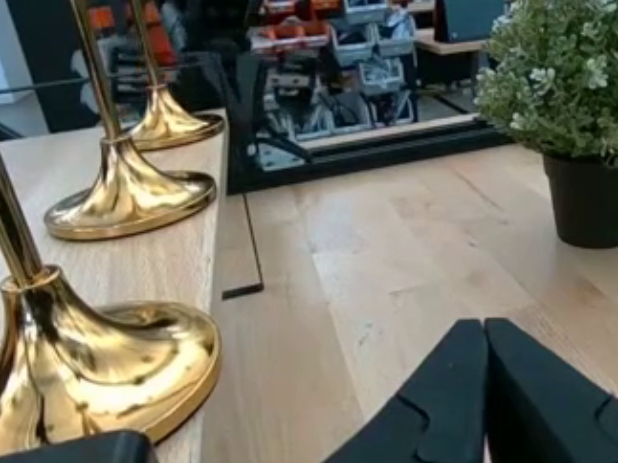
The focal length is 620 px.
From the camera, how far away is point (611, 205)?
1.480ft

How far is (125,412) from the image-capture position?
0.135 m

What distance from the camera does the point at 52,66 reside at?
5001 mm

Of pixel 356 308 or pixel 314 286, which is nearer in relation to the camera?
pixel 356 308

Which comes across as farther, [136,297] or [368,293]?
[368,293]

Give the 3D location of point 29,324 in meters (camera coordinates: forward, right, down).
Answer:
(0.141, -0.057, 0.020)

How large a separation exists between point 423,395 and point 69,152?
0.362 meters

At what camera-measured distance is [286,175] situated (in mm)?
760

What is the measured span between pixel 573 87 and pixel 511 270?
15.1 cm

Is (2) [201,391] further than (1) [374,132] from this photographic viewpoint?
No

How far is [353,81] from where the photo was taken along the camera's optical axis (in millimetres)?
2533

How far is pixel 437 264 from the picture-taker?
50.0 cm

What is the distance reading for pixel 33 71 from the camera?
5.032 metres

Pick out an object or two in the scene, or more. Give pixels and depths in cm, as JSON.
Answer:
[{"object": "candle stick holders", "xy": [56, 366], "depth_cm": 13.8}]

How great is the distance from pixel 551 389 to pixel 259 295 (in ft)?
1.450

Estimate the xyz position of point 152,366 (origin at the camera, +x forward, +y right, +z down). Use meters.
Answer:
(0.146, -0.034, 0.030)

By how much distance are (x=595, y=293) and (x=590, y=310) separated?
0.97 inches

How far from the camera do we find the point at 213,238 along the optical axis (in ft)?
0.789
